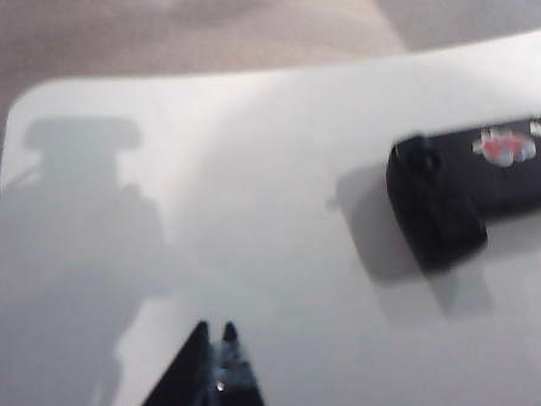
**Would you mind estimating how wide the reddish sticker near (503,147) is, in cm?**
about 5.1 cm

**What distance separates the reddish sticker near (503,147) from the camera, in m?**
about 0.455 m

